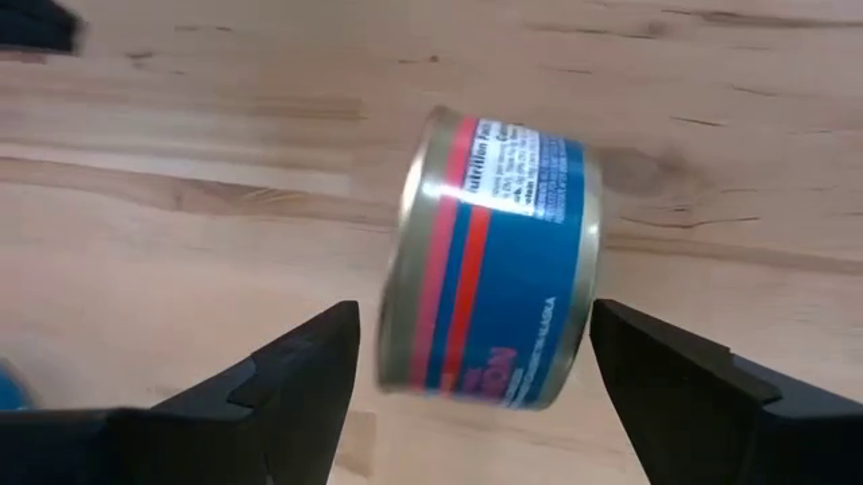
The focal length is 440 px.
> I'm wondering whether the blue-and-red tin at <488, 255> is less wide than 53 mm.
Yes.
> From end to end, how long is the blue-and-red tin at <488, 255>? Answer in millimeters. Roughly is fine.
68 mm.
> Range to the blue-and-red tin at <488, 255>? Answer in millimeters. Roughly is fine.
91 mm.
